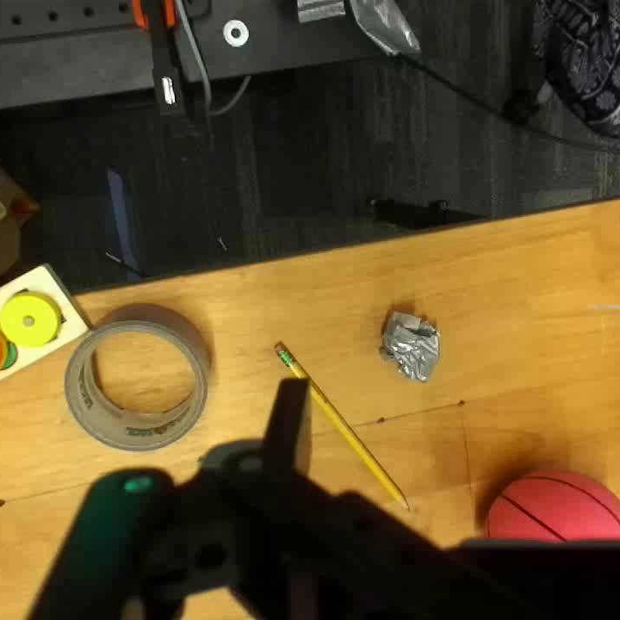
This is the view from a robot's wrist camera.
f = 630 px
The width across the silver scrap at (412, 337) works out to 45 millimetres.
